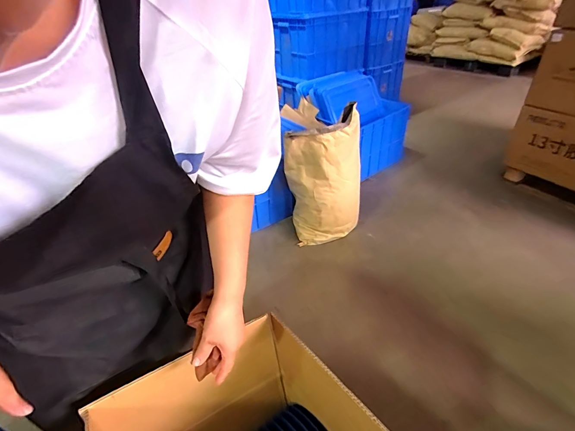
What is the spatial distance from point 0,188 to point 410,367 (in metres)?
1.16

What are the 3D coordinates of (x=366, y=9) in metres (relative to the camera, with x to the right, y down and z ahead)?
(0.511, -1.336, 2.039)

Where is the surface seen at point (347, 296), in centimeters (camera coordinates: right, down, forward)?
(25.0, 33.8, 130.9)

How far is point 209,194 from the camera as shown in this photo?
0.44m

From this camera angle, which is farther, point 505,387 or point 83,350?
point 505,387

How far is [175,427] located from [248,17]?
71.3cm

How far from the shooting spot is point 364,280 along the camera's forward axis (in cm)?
138.2

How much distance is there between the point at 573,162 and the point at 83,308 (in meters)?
1.90

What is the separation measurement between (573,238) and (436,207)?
1.941 feet

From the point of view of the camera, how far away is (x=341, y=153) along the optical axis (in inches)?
52.84

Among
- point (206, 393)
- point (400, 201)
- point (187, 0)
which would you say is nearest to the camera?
point (187, 0)

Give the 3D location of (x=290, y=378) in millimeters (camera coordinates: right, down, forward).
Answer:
(8, 372, 720)

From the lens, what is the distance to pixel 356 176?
1450mm

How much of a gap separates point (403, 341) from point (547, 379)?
0.44 m

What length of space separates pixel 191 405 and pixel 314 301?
71.3cm

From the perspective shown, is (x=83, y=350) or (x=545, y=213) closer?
(x=83, y=350)

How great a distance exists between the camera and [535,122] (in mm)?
1563

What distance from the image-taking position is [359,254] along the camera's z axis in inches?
59.58

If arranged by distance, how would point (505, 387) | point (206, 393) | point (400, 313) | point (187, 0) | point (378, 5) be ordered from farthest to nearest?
point (378, 5) > point (400, 313) > point (505, 387) > point (206, 393) > point (187, 0)

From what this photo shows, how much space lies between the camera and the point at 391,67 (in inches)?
93.20

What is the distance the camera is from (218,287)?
1.512 feet

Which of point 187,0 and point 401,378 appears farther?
point 401,378

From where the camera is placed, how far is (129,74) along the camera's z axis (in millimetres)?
206
